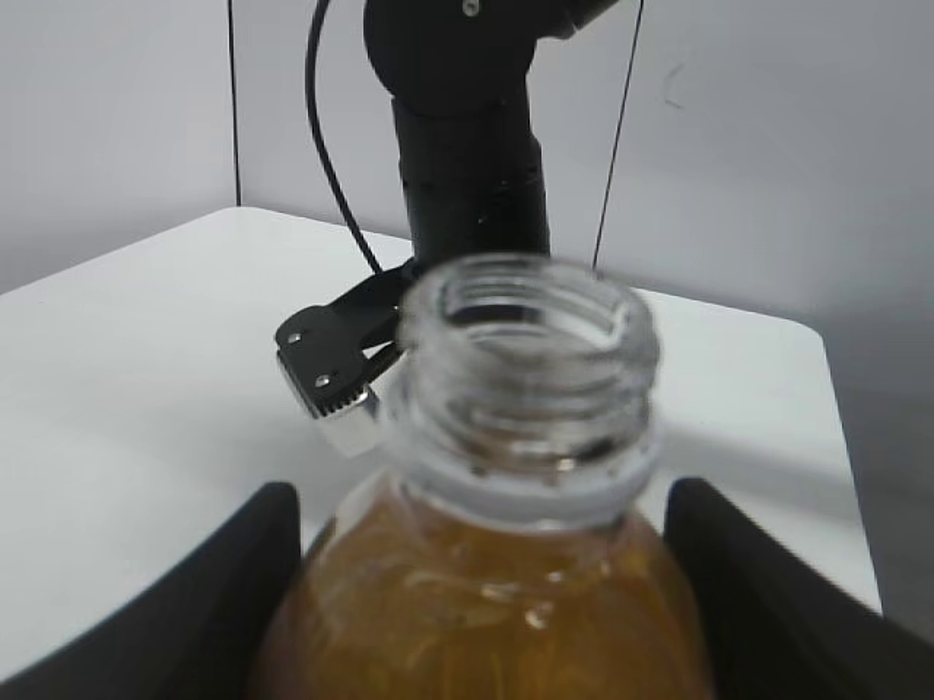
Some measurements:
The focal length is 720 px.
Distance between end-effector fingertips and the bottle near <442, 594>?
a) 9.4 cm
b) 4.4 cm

b

